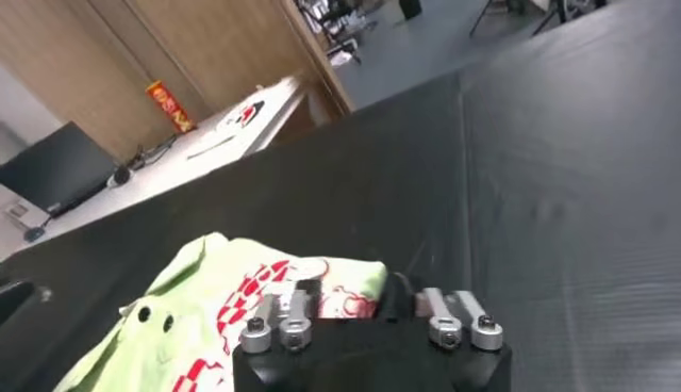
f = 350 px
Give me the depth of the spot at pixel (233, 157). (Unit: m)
0.779m.
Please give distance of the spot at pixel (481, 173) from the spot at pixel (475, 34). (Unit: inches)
Around 121.6in.
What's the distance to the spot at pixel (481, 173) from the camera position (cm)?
That's 28.9cm.
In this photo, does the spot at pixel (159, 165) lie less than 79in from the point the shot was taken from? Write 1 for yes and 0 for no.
1
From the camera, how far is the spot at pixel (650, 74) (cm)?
I'd estimate 27.0cm.
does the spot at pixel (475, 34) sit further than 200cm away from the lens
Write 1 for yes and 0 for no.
1
